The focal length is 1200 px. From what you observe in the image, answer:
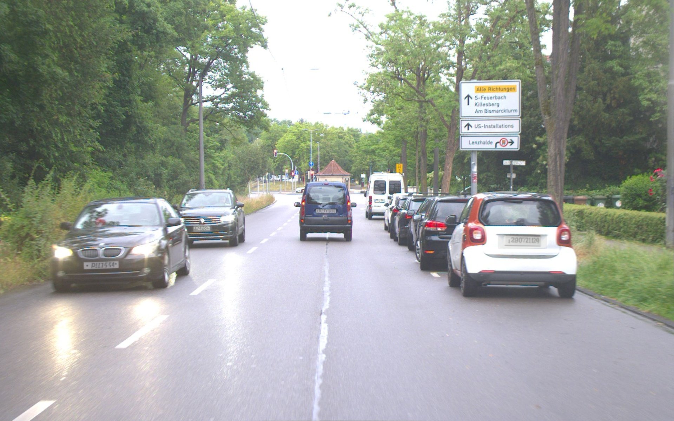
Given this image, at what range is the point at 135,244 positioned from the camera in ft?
62.2

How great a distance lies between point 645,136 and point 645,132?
774 millimetres

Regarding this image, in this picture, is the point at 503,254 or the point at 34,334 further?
the point at 503,254

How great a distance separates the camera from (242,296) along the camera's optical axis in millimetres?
17291

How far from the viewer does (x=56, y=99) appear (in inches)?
1682

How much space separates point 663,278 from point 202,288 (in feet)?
22.6

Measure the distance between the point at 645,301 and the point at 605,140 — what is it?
43858 millimetres

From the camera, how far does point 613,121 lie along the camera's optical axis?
60.8 meters

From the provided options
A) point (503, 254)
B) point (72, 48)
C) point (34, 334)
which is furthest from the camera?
point (72, 48)

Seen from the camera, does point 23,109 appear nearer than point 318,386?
No

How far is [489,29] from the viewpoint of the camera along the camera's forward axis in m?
52.0

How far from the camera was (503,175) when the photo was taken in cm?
6409

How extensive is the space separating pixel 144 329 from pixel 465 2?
43.1 m

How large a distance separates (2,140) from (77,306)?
1079 inches

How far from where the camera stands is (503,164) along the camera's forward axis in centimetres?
6110

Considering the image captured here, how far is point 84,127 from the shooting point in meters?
45.9

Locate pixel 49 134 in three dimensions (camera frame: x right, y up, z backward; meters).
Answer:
(-10.74, 2.66, -45.21)

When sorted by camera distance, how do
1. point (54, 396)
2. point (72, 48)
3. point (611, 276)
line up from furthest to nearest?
point (72, 48)
point (611, 276)
point (54, 396)

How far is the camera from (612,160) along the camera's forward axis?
59.8 m

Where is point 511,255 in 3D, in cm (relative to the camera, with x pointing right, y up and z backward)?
(255, -70, -1730)

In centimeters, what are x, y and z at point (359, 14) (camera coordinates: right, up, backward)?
(125, 958, -6059)

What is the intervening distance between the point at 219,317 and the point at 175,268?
4.57 metres

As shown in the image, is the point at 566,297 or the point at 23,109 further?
the point at 23,109
